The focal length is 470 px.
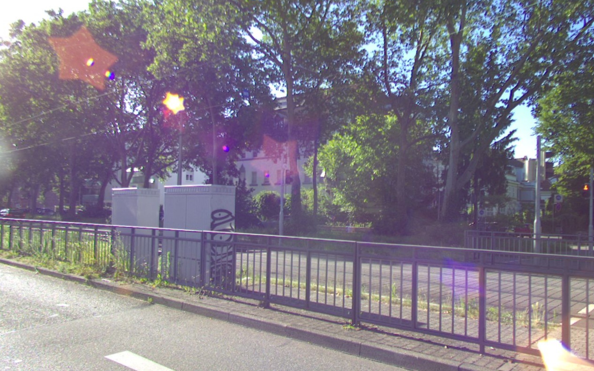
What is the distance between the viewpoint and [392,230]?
90.5ft

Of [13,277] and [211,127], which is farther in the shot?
[211,127]

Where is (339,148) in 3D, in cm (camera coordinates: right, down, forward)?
(419, -356, 4611)

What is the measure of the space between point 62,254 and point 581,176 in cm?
3927

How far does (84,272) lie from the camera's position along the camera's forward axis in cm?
894

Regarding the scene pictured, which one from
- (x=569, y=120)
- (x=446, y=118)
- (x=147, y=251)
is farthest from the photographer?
(x=569, y=120)

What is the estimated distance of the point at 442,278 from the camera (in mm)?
9915

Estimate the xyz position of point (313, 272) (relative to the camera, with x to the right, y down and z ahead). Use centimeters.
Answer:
(38, 192, 1044)

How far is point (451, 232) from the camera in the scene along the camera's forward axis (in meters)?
21.5

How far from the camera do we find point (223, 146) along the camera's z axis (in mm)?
41513

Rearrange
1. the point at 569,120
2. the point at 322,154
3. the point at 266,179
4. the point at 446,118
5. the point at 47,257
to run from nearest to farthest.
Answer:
1. the point at 47,257
2. the point at 446,118
3. the point at 569,120
4. the point at 322,154
5. the point at 266,179

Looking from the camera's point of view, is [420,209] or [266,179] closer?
[420,209]

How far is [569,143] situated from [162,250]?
39.8 metres

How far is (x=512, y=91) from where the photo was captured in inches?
930

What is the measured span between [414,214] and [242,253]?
1638 inches

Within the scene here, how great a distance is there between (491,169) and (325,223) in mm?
18239

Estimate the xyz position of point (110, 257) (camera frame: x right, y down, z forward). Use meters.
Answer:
(-3.76, 1.41, 9.52)

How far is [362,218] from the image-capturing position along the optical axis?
48812 mm

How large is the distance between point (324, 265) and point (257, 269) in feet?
6.15

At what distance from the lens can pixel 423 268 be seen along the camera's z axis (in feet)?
39.5

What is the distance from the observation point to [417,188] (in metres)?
43.4

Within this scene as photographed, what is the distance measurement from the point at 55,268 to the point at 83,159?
44.3 m

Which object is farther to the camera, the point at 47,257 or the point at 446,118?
the point at 446,118
